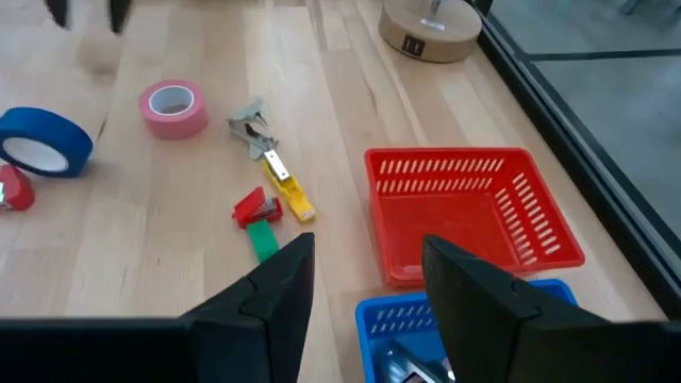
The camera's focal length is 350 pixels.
Prompt: In the camera's view, which direction should the gripper travel to get farther from the pink tape roll @ (172, 107), right or left?
A) right
B) left
Response: A) right

Prompt: To move the pink tape roll @ (172, 107) toward the frame edge it is already nearest, should the wrist yaw left or right?
A) right
B) left
Response: A) right

